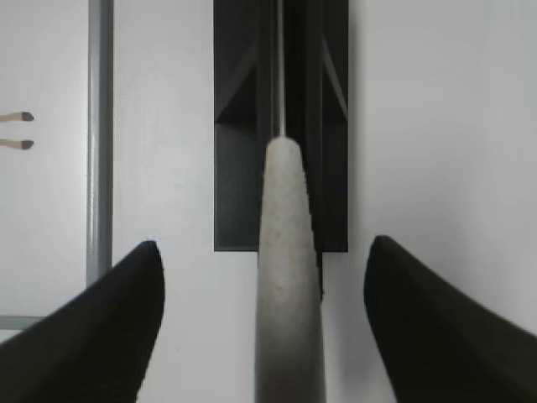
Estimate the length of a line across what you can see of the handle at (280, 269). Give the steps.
True size: about 1.6 cm
Edge pixels: (258, 269), (318, 269)
Apparent size = 318 - 258 = 60 px
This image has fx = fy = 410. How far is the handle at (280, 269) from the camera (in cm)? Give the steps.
Depth = focal length * true size / apparent size = 410 * 1.6 / 60 = 10.9 cm
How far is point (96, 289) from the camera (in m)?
0.09
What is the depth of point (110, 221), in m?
0.24
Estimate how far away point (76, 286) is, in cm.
23.5
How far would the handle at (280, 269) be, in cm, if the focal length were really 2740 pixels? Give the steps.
Depth = focal length * true size / apparent size = 2740 * 1.6 / 60 = 73.1 cm
